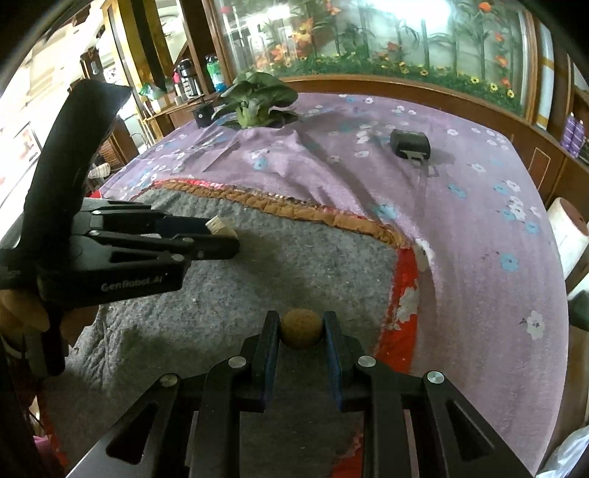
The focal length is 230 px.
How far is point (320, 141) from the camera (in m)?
0.292
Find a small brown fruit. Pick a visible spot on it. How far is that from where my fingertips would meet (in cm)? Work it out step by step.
Where the fingertips would meet: at (298, 324), depth ≈ 12.9 cm
Small brown fruit: at (301, 325), depth ≈ 10.7 cm
Ahead = object depth − fingertip depth = 10.7 − 12.9 = -2.2 cm
Right of the fingertips ≈ 0.1 cm
Down from the fingertips ≈ -0.5 cm
Distance = √(ahead² + right² + down²) = √((-2.2)² + 0.1² + (-0.5)²) = 2.3 cm
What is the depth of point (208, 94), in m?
1.243
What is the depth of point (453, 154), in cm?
23.4
